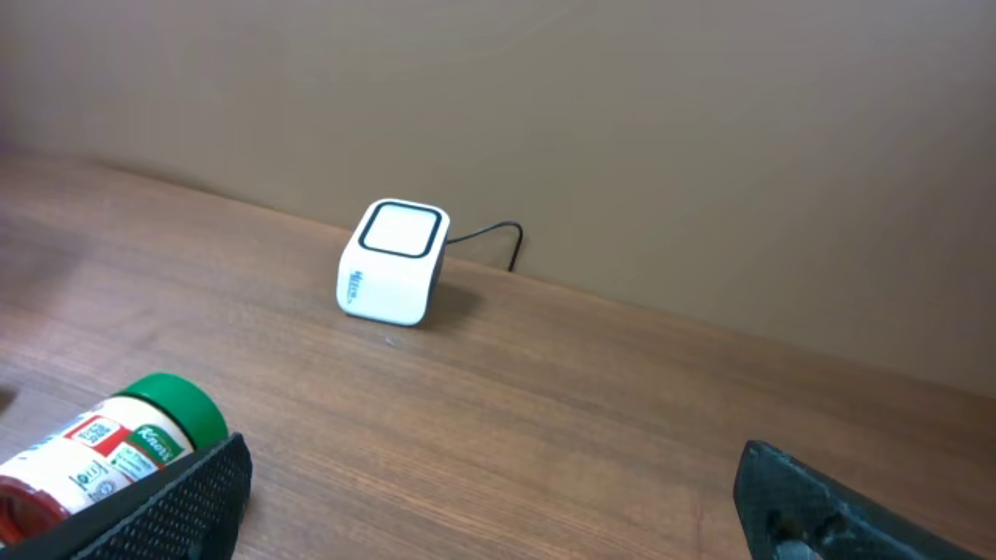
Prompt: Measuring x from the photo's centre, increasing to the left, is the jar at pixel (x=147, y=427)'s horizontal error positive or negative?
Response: positive

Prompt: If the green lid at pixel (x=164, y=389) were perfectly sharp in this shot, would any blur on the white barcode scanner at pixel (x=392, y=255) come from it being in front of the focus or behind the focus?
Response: behind the focus

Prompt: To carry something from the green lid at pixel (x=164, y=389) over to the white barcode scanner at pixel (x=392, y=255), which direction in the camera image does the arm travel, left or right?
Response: right

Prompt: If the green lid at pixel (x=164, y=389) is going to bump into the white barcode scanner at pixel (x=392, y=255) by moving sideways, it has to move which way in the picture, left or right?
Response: right

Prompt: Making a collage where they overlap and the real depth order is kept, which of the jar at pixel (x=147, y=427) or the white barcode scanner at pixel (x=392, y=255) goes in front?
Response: the jar

